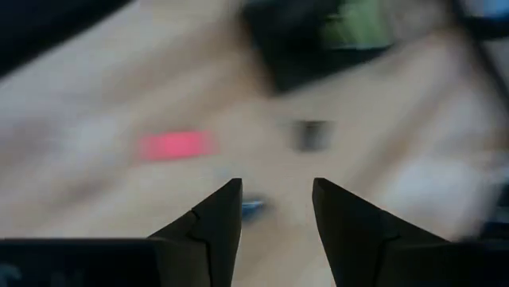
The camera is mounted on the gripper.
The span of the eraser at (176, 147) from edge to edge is 2.3 cm.
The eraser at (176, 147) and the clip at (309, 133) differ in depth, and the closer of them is the eraser.
